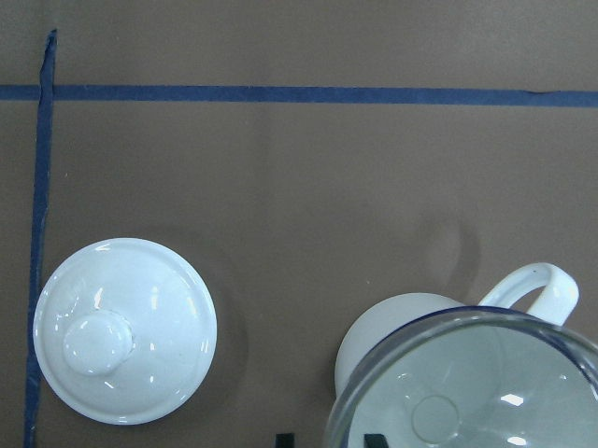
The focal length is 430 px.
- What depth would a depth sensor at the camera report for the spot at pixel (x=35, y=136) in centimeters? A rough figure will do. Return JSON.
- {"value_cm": 27}
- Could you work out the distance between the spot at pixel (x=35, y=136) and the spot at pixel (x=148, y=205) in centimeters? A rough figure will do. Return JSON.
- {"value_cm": 8}
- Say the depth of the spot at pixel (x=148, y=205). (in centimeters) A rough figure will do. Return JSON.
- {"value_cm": 27}
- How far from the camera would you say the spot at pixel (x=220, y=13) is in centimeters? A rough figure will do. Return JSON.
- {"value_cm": 27}
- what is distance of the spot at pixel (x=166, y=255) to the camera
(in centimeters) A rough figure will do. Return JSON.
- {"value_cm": 26}
